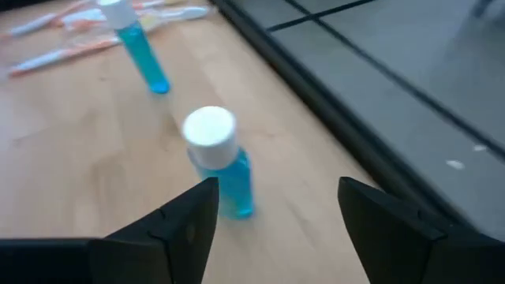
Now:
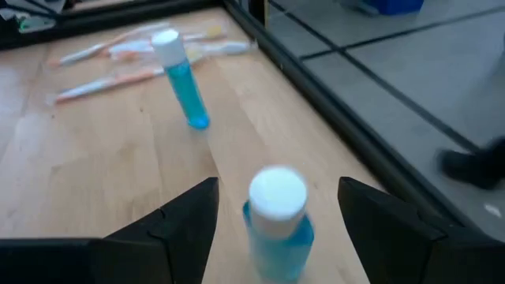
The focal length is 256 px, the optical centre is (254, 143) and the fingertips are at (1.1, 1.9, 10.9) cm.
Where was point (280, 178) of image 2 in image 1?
[211, 114]
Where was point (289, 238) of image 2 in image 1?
[227, 167]
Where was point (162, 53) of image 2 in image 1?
[111, 15]
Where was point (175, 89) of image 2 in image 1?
[133, 56]
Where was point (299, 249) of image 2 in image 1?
[240, 179]
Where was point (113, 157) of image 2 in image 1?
[76, 126]
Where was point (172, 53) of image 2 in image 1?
[121, 14]
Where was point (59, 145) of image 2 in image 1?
[19, 118]
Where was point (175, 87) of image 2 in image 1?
[132, 53]
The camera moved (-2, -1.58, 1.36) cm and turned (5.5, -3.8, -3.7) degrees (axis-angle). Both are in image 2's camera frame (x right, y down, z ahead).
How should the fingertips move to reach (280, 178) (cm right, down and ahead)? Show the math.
Match in image 1: (211, 114)
Lens distortion: small
Corrected for the turn = (211, 114) rotated by (-5.5, 3.8, 3.7) degrees = (230, 137)
Parallax in x = 230 - 280 = -50 px
Pixels from centre = 230 - 254 = -24 px
Depth = (focal length * move right - pixels from centre * move ahead) / parallax = (256 * (-2) - (-24) * 1.36) / (-50) = (-512 - (-32.64)) / (-50) = -479.36 / (-50) = 9.6 cm
Right of the camera = (x - centre x) * depth / focal length = (280 - 254) * 9.6 / 256 = 1.0 cm
Down from the camera = (y - centre y) * depth / focal length = (178 - 143) * 9.6 / 256 = 1.3 cm
From the fingertips = (right, down, depth) - fingertips = (1.0, 1.3, 9.6) - (1.1, 1.9, 10.9) = (-0.1, -0.6, -1.3) cm
Between the fingers? yes
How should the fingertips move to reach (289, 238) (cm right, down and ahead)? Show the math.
Match in image 1: (227, 167)
Lens distortion: small
Corrected for the turn = (227, 167) rotated by (-5.5, 3.8, 3.7) degrees = (242, 191)
Parallax in x = 242 - 289 = -47 px
Pixels from centre = 242 - 254 = -12 px
Depth = (focal length * move right - pixels from centre * move ahead) / parallax = (256 * (-2) - (-12) * 1.36) / (-47) = (-512 - (-16.32)) / (-47) = -495.68 / (-47) = 10.5 cm
Right of the camera = (x - centre x) * depth / focal length = (289 - 254) * 10.5 / 256 = 1.4 cm
Down from the camera = (y - centre y) * depth / focal length = (238 - 143) * 10.5 / 256 = 3.9 cm
From the fingertips = (right, down, depth) - fingertips = (1.4, 3.9, 10.5) - (1.1, 1.9, 10.9) = (0.3, 2.0, -0.4) cm
Between the fingers? no
